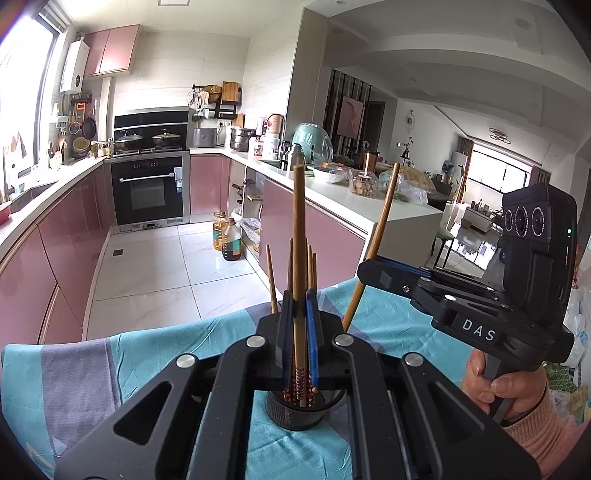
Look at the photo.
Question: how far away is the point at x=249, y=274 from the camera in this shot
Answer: About 1.60 m

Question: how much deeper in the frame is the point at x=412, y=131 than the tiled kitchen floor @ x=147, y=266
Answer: About 2.54 m

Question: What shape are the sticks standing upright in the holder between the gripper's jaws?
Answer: They are long, thin and straight, like rods.

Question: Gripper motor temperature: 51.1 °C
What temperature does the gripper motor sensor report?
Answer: The gripper motor sensor reports 51.1 °C.

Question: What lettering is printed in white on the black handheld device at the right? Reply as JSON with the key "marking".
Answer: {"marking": "GEN"}

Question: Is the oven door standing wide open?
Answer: No, it is closed.

